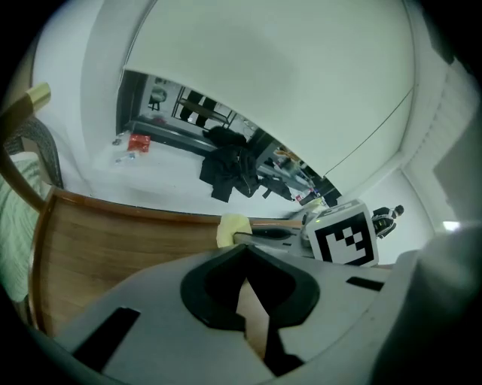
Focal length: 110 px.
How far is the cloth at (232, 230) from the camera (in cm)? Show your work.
True size: about 5.9 cm
Edges: (217, 230), (251, 230)
Size in pixels = 251 - 217 = 34 px
Depth = focal length * true size / size in pixels = 110 * 5.9 / 34 = 19.1 cm
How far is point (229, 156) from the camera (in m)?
0.64
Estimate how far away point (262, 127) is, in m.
0.56
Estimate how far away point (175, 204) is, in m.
0.45
